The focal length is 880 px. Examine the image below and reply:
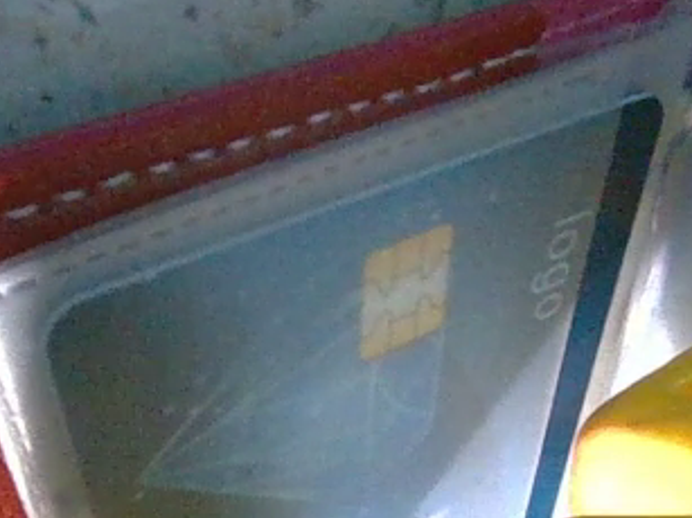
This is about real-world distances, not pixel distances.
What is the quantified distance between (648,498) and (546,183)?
39 millimetres

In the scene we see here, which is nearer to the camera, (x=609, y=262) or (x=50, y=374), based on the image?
(x=50, y=374)

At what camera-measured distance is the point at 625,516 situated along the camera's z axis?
3.06 inches

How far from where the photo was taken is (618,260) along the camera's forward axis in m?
0.088

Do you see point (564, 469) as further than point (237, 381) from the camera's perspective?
Yes

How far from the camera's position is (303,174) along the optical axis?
0.202 feet

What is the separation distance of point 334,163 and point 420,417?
3.0cm

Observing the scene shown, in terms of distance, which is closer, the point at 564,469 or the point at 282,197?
the point at 282,197

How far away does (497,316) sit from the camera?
0.265ft

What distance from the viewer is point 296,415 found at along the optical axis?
7.2 centimetres

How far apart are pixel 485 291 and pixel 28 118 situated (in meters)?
0.041

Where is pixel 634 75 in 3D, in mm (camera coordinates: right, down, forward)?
(24, -15, 76)

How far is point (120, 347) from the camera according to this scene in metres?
0.059

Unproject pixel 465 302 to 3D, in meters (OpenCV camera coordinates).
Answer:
(0.010, 0.004, 0.077)

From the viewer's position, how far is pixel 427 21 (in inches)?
2.75

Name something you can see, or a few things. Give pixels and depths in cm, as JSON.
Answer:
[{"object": "dark card", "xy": [289, 393], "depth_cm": 7.1}]

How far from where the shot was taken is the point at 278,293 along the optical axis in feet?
0.213

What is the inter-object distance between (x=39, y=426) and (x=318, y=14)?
0.035 m
